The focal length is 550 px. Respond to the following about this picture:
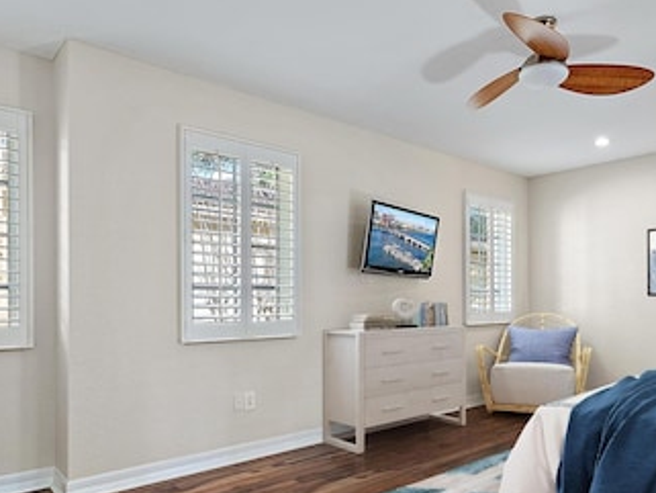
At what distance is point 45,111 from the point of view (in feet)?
12.3

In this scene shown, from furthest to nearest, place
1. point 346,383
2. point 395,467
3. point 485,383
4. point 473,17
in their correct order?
point 485,383 → point 346,383 → point 395,467 → point 473,17

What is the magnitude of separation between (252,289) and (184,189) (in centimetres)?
81

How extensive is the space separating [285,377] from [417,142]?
2.48m

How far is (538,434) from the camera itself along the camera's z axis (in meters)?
2.31

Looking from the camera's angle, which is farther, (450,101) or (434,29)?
(450,101)

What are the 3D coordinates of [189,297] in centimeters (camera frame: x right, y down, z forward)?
(-89, 36, 381)

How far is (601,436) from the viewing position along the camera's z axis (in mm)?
2052

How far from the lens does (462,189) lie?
5653 millimetres

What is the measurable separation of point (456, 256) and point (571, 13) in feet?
9.83

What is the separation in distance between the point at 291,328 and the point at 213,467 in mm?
1130

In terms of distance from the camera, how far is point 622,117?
13.9 feet

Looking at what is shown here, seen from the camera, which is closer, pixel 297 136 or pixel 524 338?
pixel 297 136

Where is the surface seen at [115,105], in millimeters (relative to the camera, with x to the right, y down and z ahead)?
(-1227, -809, 3671)

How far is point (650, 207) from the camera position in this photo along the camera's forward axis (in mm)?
5110

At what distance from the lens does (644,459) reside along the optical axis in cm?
187

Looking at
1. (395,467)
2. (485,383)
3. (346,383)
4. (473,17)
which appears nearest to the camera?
(473,17)

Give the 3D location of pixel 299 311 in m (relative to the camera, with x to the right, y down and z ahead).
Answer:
(-0.19, 0.53, 4.31)

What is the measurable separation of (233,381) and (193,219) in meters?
1.14

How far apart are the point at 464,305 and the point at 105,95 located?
3.60m

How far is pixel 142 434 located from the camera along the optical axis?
3.53 metres

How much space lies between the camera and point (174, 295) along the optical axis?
3775 millimetres

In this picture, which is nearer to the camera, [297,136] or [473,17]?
[473,17]
